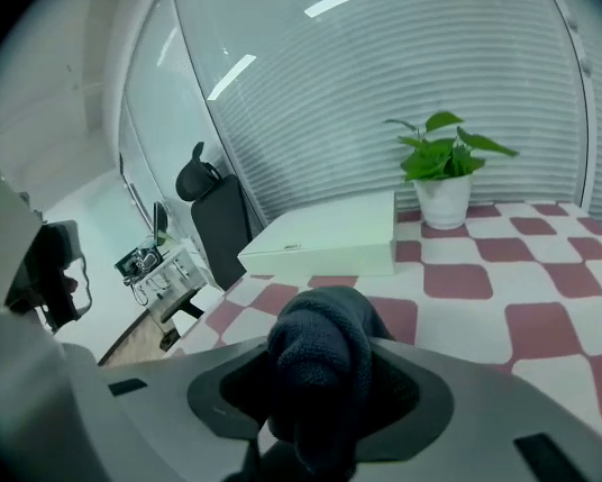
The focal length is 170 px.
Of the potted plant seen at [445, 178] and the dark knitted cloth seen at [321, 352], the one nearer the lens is the dark knitted cloth.
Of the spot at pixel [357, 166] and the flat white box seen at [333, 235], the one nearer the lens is the flat white box seen at [333, 235].
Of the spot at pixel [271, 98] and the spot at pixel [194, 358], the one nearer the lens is the spot at pixel [194, 358].
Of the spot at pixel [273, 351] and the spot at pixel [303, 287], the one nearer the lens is the spot at pixel [273, 351].
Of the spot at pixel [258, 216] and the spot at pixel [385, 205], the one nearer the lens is the spot at pixel [385, 205].
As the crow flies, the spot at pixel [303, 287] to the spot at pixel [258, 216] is 20.4 inches.
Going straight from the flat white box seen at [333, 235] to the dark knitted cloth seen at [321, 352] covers 8.4 inches.
